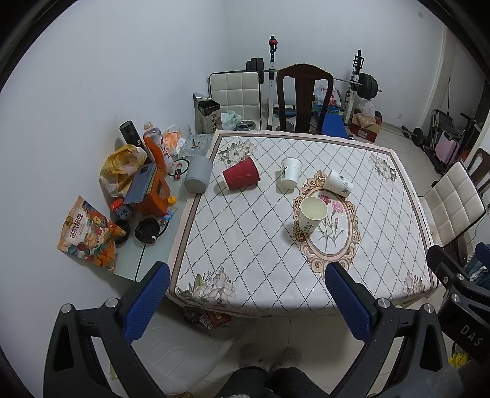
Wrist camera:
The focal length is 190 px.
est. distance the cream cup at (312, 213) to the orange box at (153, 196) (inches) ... 17.9
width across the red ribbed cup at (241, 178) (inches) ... 4.2
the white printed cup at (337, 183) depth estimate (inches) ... 21.7
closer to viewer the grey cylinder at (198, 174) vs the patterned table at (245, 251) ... patterned table
